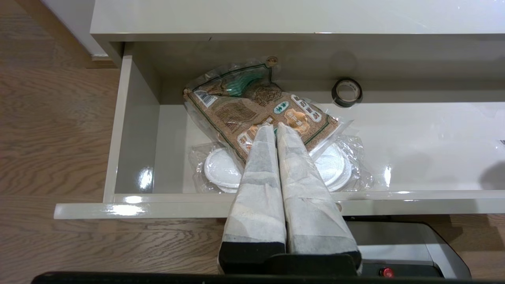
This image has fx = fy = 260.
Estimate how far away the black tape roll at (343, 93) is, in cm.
58.1
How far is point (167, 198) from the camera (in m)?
0.40
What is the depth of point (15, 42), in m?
1.15
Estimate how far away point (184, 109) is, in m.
0.60
